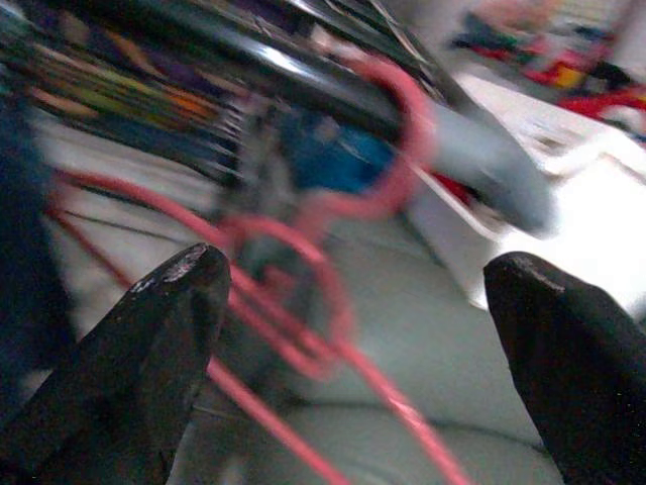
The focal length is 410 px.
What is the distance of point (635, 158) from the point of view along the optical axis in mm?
491

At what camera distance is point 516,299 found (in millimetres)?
84

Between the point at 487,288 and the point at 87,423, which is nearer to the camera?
the point at 87,423

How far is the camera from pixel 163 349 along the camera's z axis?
65mm

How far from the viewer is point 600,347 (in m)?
0.06

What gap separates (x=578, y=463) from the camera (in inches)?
2.61

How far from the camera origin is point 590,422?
0.210 ft

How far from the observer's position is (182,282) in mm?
74

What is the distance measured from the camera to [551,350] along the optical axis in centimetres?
7.2

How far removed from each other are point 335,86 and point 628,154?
0.52 m

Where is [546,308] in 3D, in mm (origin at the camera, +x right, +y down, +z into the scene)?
(41, 13, 74)

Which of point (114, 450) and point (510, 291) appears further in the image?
point (510, 291)

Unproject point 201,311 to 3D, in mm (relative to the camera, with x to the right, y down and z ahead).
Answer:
(-24, 15, 80)

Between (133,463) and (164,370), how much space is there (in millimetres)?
14

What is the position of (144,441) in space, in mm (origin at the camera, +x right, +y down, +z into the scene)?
(-27, 31, 62)

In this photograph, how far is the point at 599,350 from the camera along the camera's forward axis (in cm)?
6.2

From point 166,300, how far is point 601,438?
7.2 cm

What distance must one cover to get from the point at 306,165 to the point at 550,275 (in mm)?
792
